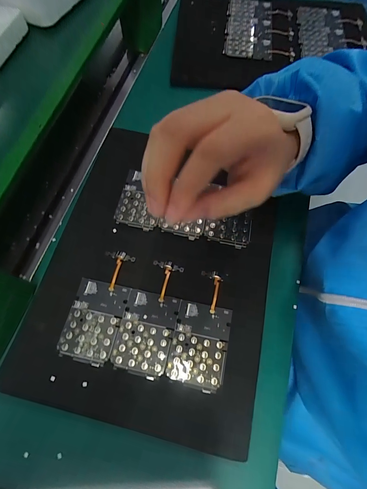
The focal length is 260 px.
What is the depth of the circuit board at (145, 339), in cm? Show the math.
Endpoints: (153, 293), (135, 373)
True span ≈ 8.4 cm
Span in pixels = √((153 − 135)² + (373 − 293)²) = 82 px
Distance = focal length × true span / span in pixels = 260 × 8.4 / 82 = 26.6 cm
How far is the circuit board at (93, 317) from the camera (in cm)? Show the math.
Endpoints: (105, 282), (80, 361)
True span ≈ 8.5 cm
Span in pixels = √((105 − 80)² + (361 − 282)²) = 83 px
Distance = focal length × true span / span in pixels = 260 × 8.5 / 83 = 26.6 cm
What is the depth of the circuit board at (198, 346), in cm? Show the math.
Endpoints: (206, 305), (192, 387)
True span ≈ 8.5 cm
Span in pixels = √((206 − 192)² + (387 − 305)²) = 83 px
Distance = focal length × true span / span in pixels = 260 × 8.5 / 83 = 26.6 cm
